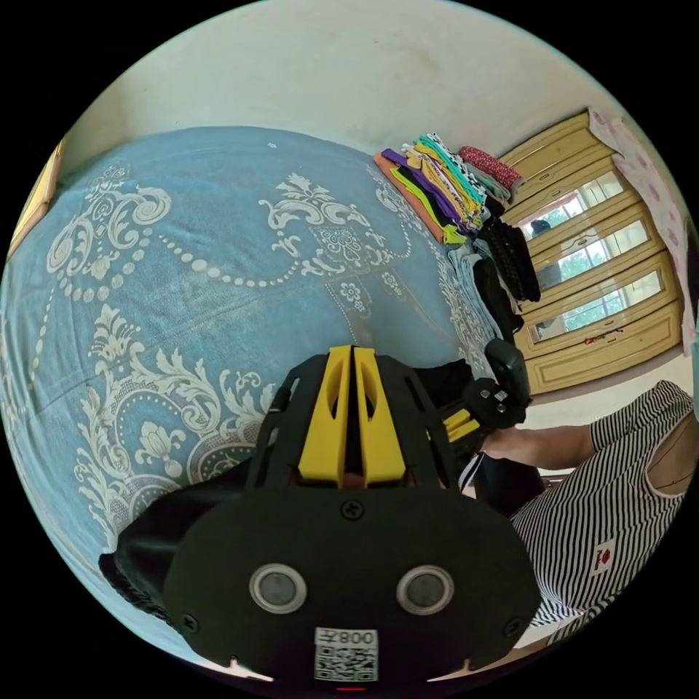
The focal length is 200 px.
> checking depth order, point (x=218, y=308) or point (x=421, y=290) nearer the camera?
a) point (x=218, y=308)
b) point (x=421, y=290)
a) point (x=218, y=308)
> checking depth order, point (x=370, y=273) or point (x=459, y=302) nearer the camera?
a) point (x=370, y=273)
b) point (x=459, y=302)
a) point (x=370, y=273)
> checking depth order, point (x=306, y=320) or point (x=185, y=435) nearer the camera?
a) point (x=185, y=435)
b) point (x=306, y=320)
a) point (x=185, y=435)
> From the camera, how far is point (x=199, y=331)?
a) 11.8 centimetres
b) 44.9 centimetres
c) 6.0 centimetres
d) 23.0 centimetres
d) 23.0 centimetres
